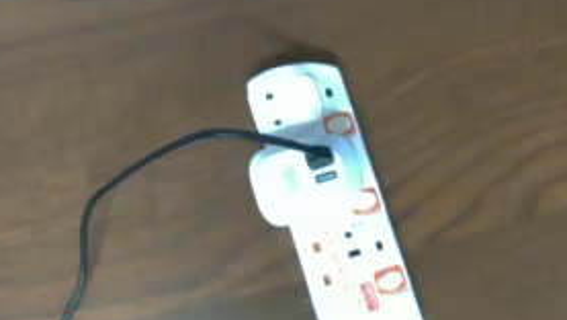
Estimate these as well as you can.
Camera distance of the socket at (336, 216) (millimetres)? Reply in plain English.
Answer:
The socket at (336, 216) sits about 445 mm away.
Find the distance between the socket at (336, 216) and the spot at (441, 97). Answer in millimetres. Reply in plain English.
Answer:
About 121 mm, straight-line.
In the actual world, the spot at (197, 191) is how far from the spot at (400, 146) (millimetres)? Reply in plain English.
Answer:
Close to 148 mm.
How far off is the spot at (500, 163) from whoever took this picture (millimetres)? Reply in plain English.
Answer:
480 mm.
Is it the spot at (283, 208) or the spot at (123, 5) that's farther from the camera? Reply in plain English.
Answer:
The spot at (123, 5), I'd say.
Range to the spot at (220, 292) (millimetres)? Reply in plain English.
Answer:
Approximately 464 mm.
